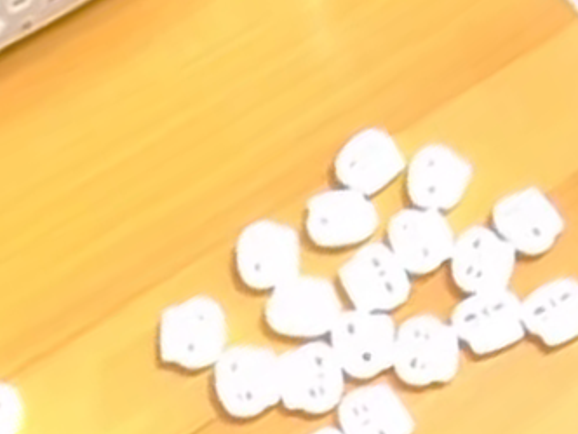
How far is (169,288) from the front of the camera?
0.43 m

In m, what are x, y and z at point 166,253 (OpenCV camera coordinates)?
(-0.040, 0.012, 0.438)

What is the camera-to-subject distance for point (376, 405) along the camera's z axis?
0.41 metres

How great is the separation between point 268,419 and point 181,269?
5.9 cm

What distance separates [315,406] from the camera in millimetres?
412

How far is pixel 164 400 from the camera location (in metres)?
0.42

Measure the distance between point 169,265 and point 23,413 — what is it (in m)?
0.07

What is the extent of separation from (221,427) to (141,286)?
0.06m

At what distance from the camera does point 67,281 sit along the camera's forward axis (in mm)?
436

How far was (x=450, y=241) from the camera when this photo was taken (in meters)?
0.43

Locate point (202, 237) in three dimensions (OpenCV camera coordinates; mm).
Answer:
(-28, 7, 441)

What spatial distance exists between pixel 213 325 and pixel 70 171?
7.6 cm

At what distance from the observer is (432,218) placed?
43.8 cm

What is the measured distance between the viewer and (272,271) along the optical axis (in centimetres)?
43.2

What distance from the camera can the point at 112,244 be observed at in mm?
442

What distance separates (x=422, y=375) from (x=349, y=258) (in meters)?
0.05

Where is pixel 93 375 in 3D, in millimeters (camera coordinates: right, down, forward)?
(-62, 50, 422)

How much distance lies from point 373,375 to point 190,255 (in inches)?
2.86
